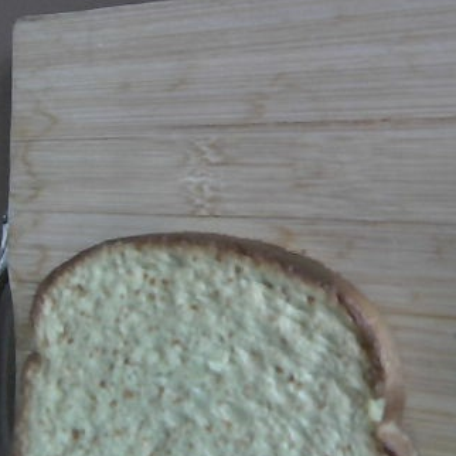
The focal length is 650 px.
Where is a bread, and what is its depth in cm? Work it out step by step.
Pixel: (210, 377)
Edge pixels: (24, 376), (400, 376)
Size in the image = 400 - 24 = 376 px
Physical size ≈ 10.6 cm
Distance from the camera = focal length * physical size / size in the image = 650 * 10.6 / 376 = 18.3 cm
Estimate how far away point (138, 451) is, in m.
0.175
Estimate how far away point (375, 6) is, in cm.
17.7
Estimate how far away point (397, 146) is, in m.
0.174
